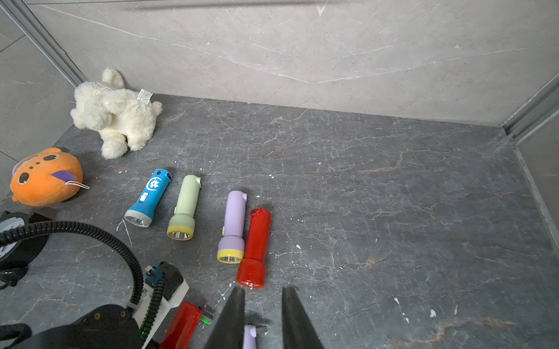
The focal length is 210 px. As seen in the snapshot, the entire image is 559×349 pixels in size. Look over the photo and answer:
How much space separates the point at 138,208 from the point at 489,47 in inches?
26.93

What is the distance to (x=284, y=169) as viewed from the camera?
0.455 m

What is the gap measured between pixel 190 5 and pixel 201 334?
57.1 cm

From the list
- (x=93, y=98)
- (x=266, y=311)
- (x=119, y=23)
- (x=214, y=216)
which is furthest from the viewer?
(x=119, y=23)

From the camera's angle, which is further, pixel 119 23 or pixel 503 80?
pixel 119 23

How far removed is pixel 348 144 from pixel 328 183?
0.109m

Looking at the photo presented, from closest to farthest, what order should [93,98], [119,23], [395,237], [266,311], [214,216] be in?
[266,311]
[395,237]
[214,216]
[93,98]
[119,23]

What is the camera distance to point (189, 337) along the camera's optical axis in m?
0.287

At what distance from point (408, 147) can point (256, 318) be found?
43.5cm

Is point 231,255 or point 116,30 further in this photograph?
point 116,30

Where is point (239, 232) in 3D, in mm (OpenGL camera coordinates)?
(-72, -94, -356)

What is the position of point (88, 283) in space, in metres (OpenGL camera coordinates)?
(-0.348, -0.186, -0.349)

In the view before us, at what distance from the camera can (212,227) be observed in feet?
1.299

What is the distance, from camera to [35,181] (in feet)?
1.212

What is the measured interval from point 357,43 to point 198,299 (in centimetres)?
52.5

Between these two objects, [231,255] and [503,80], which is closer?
[231,255]

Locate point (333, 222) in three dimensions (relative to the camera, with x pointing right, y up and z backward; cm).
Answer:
(9.8, -8.3, -39.1)

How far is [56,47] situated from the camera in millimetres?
555

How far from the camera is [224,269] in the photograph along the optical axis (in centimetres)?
35.6

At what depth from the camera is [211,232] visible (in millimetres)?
390

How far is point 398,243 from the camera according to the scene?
36.7cm

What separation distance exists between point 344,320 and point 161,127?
0.575 meters

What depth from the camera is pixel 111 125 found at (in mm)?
462
